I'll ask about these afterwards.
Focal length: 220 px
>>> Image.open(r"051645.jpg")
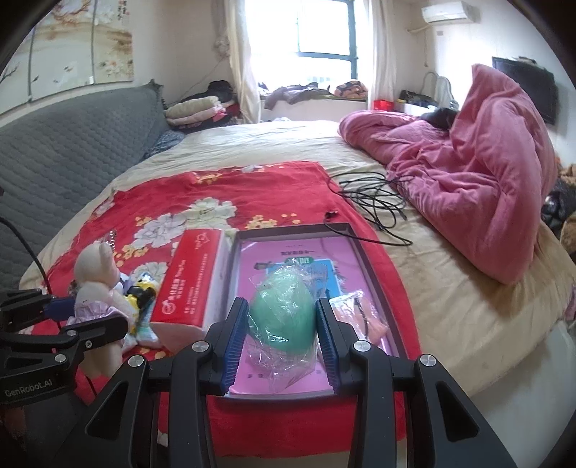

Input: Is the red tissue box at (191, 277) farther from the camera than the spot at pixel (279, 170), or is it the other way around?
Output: It would be the spot at pixel (279, 170).
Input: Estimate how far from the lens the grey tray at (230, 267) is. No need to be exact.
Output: The depth is 0.36 m.
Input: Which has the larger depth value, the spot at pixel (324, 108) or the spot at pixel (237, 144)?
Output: The spot at pixel (324, 108).
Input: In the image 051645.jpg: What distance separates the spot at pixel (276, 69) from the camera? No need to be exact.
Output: Somewhere near 2.58 m.
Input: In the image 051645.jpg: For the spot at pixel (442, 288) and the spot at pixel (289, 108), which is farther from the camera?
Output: The spot at pixel (289, 108), I'd say.
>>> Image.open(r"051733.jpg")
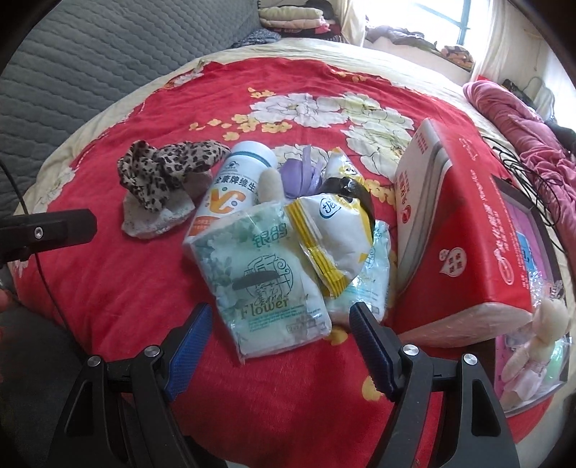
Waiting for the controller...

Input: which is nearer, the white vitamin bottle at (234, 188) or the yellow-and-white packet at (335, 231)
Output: The yellow-and-white packet is closest.
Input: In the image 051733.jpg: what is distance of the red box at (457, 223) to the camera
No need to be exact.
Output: Depth: 0.10 m.
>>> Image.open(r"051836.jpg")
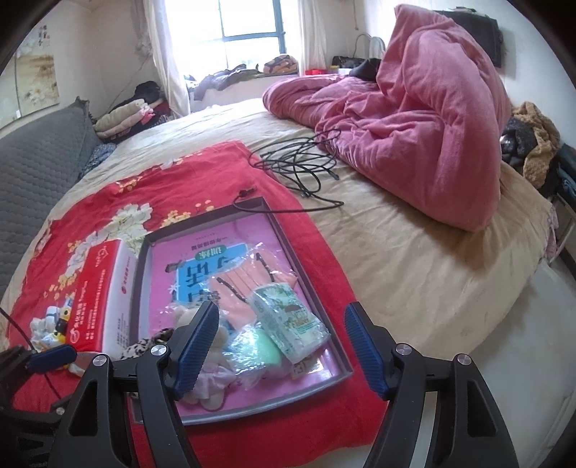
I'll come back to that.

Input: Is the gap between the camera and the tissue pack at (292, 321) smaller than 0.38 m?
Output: Yep.
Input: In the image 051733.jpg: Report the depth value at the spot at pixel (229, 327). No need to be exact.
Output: 0.11 m from the camera.
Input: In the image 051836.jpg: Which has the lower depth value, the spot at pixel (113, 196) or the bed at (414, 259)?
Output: The bed at (414, 259).
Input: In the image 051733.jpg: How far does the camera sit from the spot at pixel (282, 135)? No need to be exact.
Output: Close to 0.26 m.
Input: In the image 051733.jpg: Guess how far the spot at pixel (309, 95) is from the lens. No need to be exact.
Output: I'd estimate 0.35 m.
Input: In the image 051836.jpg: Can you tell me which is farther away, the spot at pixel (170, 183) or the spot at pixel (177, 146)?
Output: The spot at pixel (177, 146).
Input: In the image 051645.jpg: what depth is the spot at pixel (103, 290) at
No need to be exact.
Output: 0.12 m from the camera.
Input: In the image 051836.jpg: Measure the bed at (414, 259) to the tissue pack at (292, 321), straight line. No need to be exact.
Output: About 0.21 m apart.
